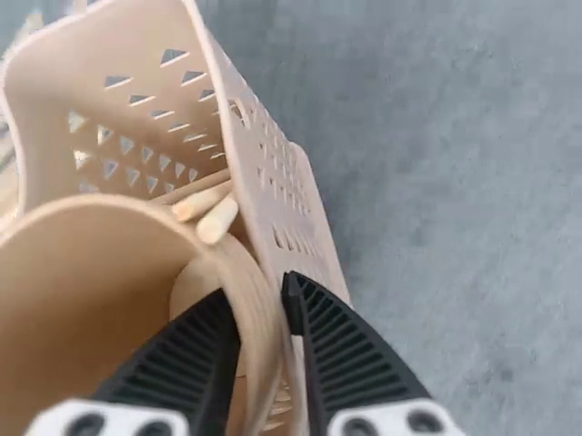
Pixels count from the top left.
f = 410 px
The estimated depth of the spot at (495, 74) from the camera is 12.3 inches.
The camera is separated from the spot at (485, 248) by 12.2 inches.
Measured in 3D, the distance from the spot at (365, 112) to the spot at (573, 294) is 8.4 inches.
The spot at (420, 182) has a depth from the camera of 11.9 inches.
The actual distance between the spot at (428, 205) and the spot at (495, 74) is close to 4.4 inches.
Between the spot at (488, 90) and the spot at (420, 182), the distance is 3.5 inches.
From where the picture was taken, the spot at (573, 294) is about 12.5 inches away.
